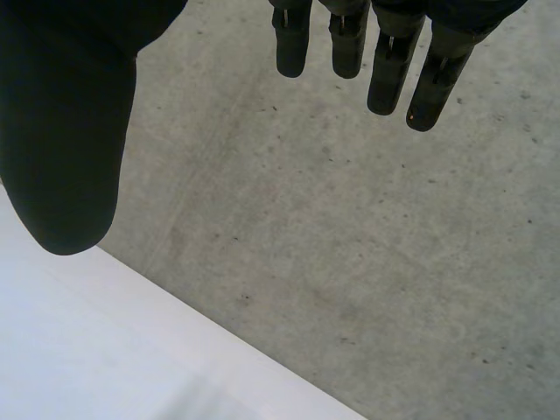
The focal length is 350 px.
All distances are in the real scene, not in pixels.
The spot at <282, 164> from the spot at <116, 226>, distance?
0.369m
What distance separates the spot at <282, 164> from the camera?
0.662m
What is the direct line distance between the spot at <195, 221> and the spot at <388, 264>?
0.380m
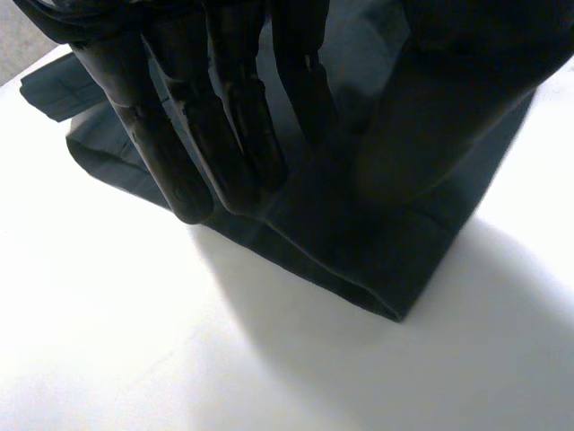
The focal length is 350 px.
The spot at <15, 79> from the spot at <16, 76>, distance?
0.019m
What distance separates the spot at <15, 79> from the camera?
0.631m
